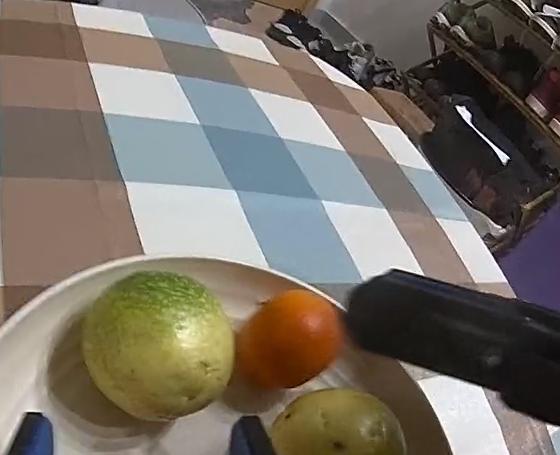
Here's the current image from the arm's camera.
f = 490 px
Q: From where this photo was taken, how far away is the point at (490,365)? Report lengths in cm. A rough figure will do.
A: 11 cm
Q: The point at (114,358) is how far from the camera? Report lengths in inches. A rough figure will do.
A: 5 in
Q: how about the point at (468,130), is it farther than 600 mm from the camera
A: Yes
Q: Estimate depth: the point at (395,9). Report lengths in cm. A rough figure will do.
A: 212 cm
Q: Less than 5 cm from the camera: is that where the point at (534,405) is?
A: No
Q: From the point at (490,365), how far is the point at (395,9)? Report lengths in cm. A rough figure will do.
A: 233 cm
